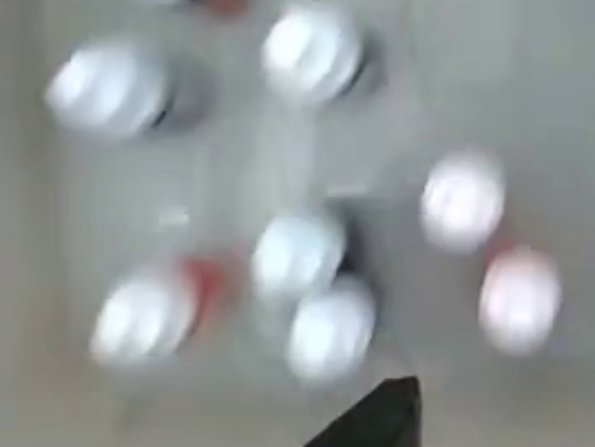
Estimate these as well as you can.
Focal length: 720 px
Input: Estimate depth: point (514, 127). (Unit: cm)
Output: ~17.5 cm
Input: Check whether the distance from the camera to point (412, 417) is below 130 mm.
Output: yes
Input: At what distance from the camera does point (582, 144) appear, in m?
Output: ~0.171 m
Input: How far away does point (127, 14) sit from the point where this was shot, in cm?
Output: ~19.8 cm
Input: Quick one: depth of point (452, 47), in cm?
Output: ~17.8 cm
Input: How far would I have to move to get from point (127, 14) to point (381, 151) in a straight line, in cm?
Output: ~7.4 cm
